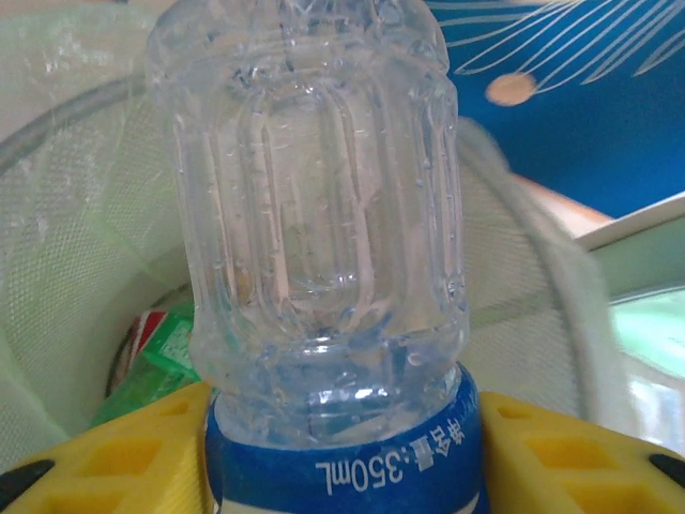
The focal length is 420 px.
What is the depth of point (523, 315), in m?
0.216
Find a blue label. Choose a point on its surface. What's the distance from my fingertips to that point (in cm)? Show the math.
Where the fingertips would meet: pixel (350, 413), depth ~ 9.4 cm
Blue label: pixel (424, 470), depth ~ 6.5 cm
Forward = object depth - fingertip depth = 6.5 - 9.4 = -2.9 cm
Right of the fingertips ~ 1.1 cm
Down from the fingertips ~ -0.1 cm
Distance = sqrt(forward**2 + right**2 + down**2) = sqrt((-2.9)**2 + 1.1**2 + (-0.1)**2) = 3.1 cm
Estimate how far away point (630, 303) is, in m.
0.469
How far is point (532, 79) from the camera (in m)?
0.335
